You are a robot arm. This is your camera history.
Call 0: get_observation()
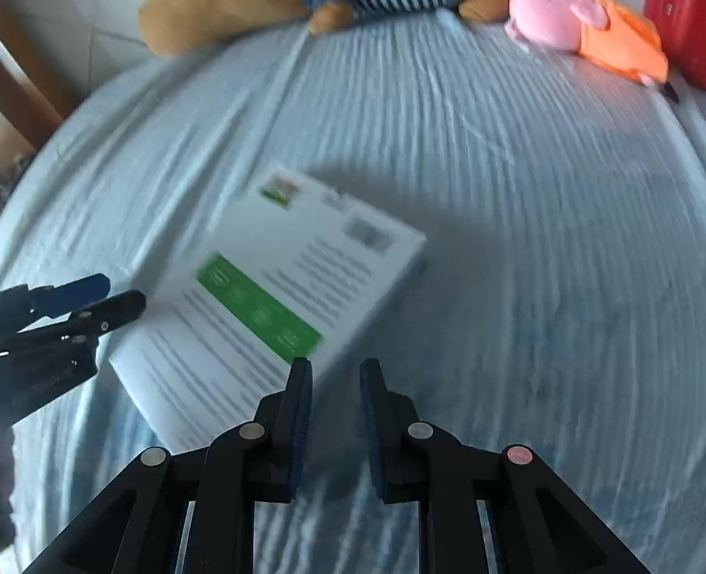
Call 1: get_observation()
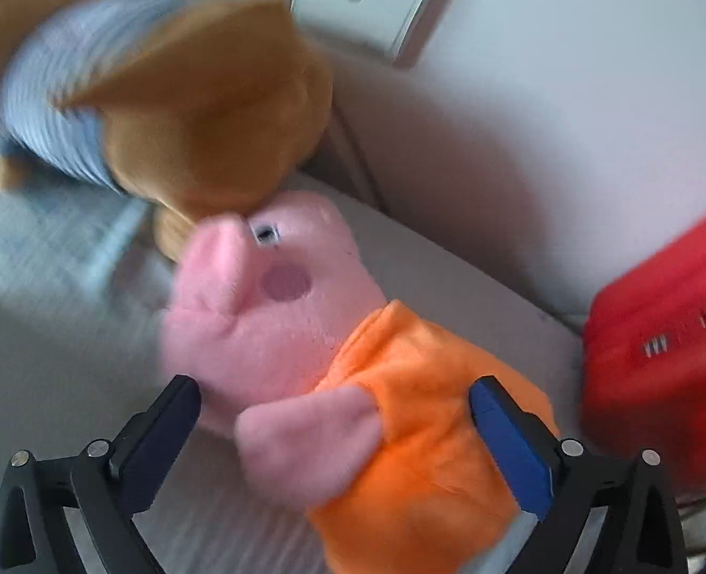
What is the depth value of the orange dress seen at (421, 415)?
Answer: 10.2 centimeters
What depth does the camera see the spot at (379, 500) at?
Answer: 9.4 centimeters
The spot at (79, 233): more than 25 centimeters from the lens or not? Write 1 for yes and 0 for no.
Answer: 0
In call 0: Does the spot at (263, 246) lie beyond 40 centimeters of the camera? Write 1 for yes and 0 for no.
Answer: 0
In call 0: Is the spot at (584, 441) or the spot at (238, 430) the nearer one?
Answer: the spot at (238, 430)
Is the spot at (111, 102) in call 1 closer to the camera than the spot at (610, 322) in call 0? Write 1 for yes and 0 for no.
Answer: 1
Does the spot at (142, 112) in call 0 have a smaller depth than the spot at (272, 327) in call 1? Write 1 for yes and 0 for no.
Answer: 0
